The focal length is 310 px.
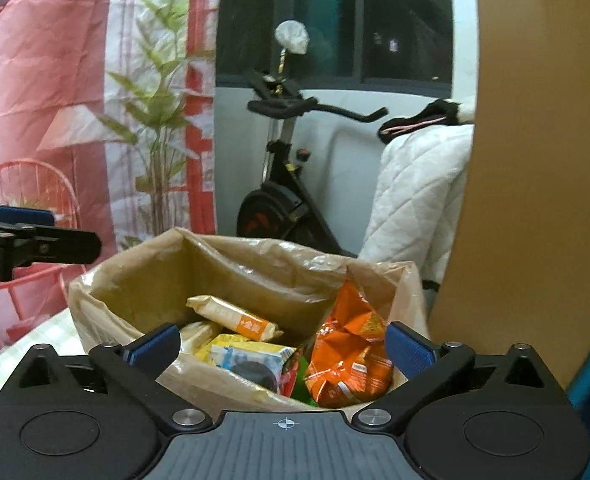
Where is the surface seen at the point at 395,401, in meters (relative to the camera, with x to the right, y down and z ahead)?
(0.023, 0.036, 0.063)

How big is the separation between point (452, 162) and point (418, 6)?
3.034ft

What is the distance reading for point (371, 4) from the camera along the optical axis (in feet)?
3.760

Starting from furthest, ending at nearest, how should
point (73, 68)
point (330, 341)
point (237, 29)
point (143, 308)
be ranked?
1. point (237, 29)
2. point (73, 68)
3. point (143, 308)
4. point (330, 341)

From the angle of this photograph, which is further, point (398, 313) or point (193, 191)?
point (193, 191)

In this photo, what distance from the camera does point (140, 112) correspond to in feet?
2.818

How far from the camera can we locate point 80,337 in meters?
0.230

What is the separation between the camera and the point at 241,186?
158.8cm

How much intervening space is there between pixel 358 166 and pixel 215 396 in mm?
1230

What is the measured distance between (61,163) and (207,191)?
541 mm

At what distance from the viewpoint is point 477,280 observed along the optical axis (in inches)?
17.95

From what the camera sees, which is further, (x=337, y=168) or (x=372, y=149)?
(x=337, y=168)

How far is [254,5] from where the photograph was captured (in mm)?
1383

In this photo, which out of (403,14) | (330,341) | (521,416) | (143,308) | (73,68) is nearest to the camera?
(521,416)

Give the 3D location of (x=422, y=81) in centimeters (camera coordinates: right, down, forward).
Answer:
(51.4, -64.1, 108.9)

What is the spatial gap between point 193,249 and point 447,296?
1.382 ft

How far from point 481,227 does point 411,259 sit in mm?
253

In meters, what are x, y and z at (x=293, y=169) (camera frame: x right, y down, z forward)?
(-0.004, -0.267, 1.191)

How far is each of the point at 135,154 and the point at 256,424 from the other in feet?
3.378

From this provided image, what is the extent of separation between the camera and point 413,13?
1.014 metres

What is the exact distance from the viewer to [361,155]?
4.152ft

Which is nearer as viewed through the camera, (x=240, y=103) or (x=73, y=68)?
(x=73, y=68)

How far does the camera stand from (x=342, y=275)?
343 mm
